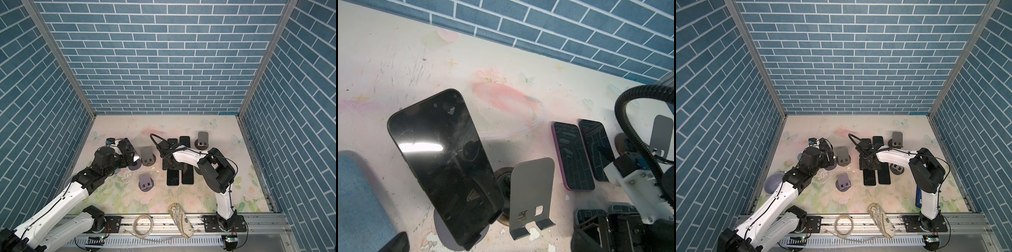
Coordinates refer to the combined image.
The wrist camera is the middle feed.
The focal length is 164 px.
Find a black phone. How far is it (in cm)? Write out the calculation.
Position in the image: (446, 165)
Opposite edges: (420, 186), (486, 156)
Size in the image = √((486 − 420)² + (186 − 156)²) = 72 px
Actual size ≈ 7.1 cm
Distance = focal length × actual size / size in the image = 164 × 7.1 / 72 = 16.2 cm
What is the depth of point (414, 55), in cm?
37.0
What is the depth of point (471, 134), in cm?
17.0
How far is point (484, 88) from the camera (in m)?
0.386
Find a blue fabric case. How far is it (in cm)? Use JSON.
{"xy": [344, 205], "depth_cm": 19.5}
